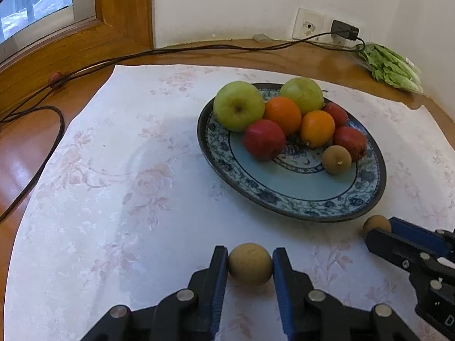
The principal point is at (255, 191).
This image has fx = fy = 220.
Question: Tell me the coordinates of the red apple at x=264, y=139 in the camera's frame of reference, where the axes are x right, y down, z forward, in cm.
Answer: (1.1, -4.2, 15.9)

